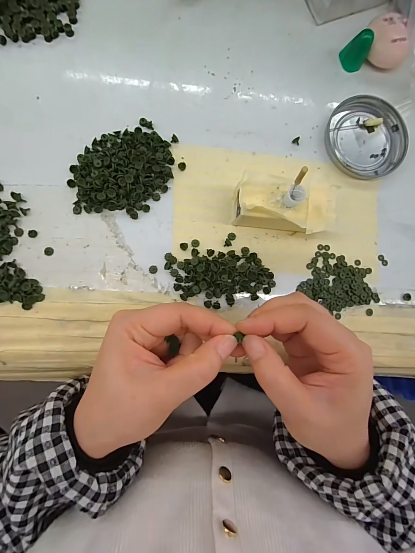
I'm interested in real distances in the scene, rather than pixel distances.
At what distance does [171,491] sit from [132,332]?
0.402ft

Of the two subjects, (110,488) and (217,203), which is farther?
(217,203)

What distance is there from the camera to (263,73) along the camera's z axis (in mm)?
268

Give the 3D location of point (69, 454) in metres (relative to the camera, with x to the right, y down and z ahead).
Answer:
(-0.082, 0.106, 0.165)

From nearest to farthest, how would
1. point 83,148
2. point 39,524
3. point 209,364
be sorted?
point 209,364 → point 39,524 → point 83,148

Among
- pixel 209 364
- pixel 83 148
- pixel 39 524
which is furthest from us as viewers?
pixel 83 148

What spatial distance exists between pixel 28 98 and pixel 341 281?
323mm

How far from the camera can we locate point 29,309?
221mm

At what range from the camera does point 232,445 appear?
0.244 metres

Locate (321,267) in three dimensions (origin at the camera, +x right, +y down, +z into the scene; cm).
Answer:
(10.6, -0.9, 25.6)

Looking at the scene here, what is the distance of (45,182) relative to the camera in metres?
0.238

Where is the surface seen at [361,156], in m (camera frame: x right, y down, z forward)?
(0.151, -0.117, 0.270)

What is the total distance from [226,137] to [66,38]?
0.558 feet

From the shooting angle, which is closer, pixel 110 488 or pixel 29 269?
pixel 110 488

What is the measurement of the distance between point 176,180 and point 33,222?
4.98 inches

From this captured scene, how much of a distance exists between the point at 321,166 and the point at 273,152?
0.159ft

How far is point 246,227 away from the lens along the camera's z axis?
0.252 metres

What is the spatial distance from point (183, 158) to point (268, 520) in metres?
0.287

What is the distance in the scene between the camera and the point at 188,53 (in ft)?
0.857

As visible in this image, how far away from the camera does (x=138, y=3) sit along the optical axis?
260 millimetres

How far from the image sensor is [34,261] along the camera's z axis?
9.12 inches

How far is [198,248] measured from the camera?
245 millimetres
